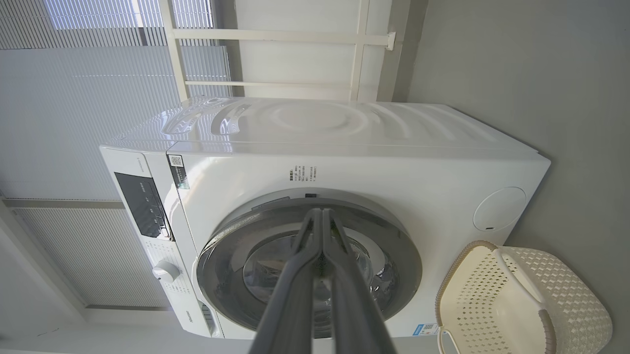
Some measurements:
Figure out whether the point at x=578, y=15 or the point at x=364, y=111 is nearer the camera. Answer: the point at x=578, y=15
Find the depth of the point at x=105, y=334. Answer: 66 inches
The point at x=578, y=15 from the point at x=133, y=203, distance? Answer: 34 inches
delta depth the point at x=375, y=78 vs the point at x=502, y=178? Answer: 28 inches
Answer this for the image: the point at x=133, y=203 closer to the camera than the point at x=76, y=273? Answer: yes
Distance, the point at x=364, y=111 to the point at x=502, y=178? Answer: 13 inches
